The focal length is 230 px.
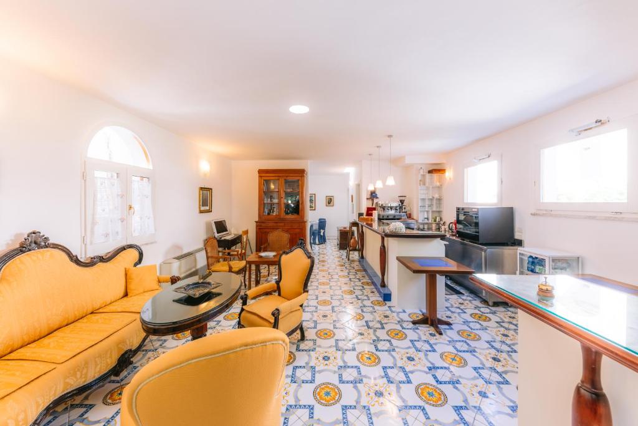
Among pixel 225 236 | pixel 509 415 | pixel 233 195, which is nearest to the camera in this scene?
pixel 509 415

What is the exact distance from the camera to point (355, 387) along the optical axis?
183cm

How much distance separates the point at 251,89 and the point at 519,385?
293 cm

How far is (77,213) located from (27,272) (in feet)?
2.45

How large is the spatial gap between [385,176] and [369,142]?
7.63ft

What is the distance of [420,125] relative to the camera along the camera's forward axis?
3.37 meters

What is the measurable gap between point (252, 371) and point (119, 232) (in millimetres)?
2857

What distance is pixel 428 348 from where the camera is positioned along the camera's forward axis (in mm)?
2312

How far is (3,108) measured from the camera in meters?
1.76

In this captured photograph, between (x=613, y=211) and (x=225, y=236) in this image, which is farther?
(x=225, y=236)

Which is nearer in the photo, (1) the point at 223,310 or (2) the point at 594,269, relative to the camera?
(1) the point at 223,310

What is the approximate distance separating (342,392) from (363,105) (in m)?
2.80

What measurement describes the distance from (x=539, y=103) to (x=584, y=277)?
1.99 meters

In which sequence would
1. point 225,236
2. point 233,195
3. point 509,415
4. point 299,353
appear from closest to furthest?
point 509,415, point 299,353, point 225,236, point 233,195

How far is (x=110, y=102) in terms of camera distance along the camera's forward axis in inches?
101

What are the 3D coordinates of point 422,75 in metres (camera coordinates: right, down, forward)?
(0.92, -1.22, 2.04)

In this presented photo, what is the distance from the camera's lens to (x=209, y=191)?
192 inches

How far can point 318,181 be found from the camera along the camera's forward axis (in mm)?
9766

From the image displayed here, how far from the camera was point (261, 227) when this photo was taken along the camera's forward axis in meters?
5.52

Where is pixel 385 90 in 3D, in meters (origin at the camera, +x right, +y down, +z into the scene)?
(0.67, -1.23, 2.31)

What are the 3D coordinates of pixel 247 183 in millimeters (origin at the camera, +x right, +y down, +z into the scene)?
(-1870, -761, 5973)

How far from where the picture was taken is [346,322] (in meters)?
2.84

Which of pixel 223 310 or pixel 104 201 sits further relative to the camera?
pixel 104 201
